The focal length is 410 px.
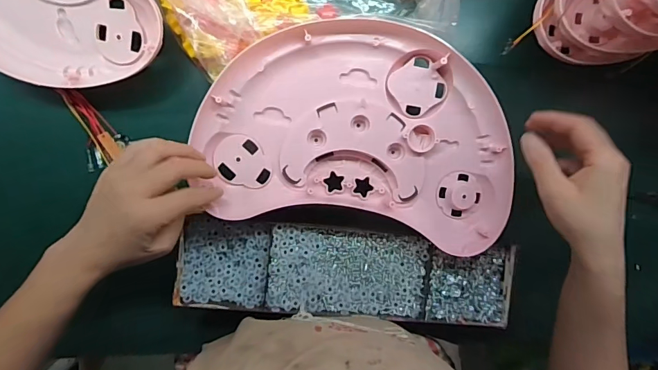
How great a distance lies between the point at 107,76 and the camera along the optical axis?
43.8 cm

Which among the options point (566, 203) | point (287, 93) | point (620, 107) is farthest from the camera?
point (620, 107)

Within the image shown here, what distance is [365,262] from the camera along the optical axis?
1.542 ft

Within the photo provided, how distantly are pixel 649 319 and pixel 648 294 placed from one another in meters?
0.041

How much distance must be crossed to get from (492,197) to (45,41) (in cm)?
52.5

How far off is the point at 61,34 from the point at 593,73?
63.7 centimetres

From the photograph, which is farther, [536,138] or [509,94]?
[509,94]

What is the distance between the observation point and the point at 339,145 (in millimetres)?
452

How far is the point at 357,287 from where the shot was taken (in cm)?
47.0

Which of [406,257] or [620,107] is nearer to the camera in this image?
[406,257]

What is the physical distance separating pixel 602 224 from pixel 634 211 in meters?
0.263

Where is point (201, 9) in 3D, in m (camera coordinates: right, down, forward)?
(-0.130, -0.179, 0.415)

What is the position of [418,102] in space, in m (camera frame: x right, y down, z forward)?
(0.100, -0.091, 0.453)

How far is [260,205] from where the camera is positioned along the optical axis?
0.434 metres

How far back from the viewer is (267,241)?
18.10 inches

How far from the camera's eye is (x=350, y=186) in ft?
1.535

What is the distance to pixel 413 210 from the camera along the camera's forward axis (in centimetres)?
45.3

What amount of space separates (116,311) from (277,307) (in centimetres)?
119.6

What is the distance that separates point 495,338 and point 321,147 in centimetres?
80.9

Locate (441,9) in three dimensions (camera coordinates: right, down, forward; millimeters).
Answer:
(126, -196, 455)

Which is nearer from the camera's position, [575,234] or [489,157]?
[575,234]

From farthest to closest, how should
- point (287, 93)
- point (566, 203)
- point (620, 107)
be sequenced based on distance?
point (620, 107)
point (287, 93)
point (566, 203)

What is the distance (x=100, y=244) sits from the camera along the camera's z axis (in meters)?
0.355
